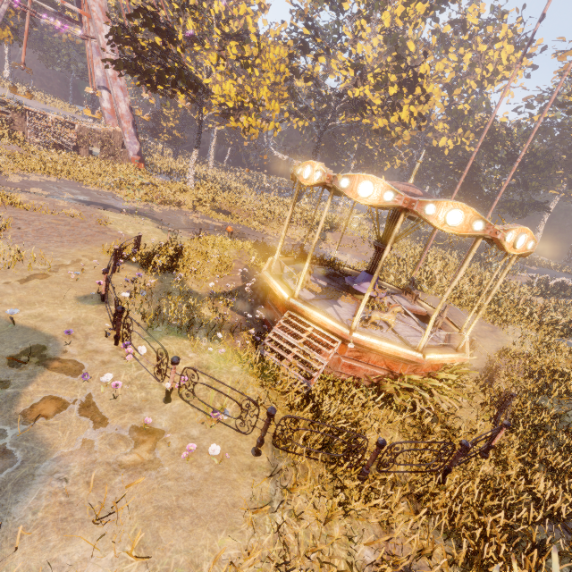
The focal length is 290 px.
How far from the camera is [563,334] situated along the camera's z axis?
15.9 meters

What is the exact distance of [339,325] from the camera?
25.1ft

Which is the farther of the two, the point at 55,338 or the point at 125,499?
the point at 55,338

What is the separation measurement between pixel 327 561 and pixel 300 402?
8.83 ft

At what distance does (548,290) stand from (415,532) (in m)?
32.9

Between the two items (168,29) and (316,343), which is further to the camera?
(168,29)

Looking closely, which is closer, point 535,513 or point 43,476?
point 43,476

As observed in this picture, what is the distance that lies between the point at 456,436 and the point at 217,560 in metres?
6.87

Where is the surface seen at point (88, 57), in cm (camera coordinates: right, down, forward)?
(-2035, -2358, 2953)

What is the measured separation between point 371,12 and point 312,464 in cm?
4077

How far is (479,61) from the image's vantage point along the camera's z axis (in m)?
43.8

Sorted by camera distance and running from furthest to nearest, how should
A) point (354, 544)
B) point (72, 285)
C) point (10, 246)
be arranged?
1. point (10, 246)
2. point (72, 285)
3. point (354, 544)

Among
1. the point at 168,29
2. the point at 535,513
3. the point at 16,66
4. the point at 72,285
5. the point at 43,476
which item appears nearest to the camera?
the point at 43,476

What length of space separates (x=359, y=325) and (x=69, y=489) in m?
6.98

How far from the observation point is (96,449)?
441 cm

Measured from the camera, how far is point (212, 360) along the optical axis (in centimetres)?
733

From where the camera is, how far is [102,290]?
831 centimetres

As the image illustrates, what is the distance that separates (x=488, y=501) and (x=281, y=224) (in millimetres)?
25592

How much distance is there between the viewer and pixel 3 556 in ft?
10.2

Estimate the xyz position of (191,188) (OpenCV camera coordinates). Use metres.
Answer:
(-8.90, -9.23, 26.98)

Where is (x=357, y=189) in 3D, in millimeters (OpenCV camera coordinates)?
(1706, -2328, 6867)

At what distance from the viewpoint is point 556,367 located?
35.5ft

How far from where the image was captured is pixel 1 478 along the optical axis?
12.2 feet
